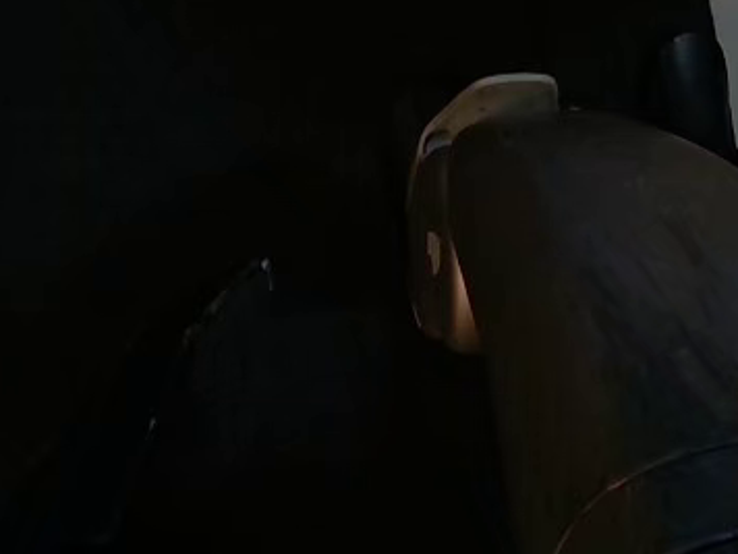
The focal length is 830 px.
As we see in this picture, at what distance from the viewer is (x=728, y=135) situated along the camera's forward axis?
59.9 centimetres

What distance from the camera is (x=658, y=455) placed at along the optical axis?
0.110 meters

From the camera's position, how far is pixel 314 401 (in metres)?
0.615

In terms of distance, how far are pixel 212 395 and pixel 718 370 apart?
0.235ft

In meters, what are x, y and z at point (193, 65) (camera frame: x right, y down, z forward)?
(-0.116, -0.141, 0.558)

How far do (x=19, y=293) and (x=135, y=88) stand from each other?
15.8 cm

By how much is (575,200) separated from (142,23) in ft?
1.460

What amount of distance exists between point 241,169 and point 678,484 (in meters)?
0.502

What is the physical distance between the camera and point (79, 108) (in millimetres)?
561

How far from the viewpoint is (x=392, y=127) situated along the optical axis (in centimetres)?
57.9

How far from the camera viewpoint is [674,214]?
16.1cm

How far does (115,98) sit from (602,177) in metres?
0.448

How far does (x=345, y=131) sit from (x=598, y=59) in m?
0.193

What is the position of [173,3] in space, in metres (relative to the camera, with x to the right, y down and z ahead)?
(-0.128, -0.180, 0.545)

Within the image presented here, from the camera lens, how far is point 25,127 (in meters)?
0.560

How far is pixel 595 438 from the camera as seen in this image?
0.388 feet

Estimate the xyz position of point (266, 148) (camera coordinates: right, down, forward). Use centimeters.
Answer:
(-6.9, -8.9, 57.7)

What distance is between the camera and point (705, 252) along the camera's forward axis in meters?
0.147
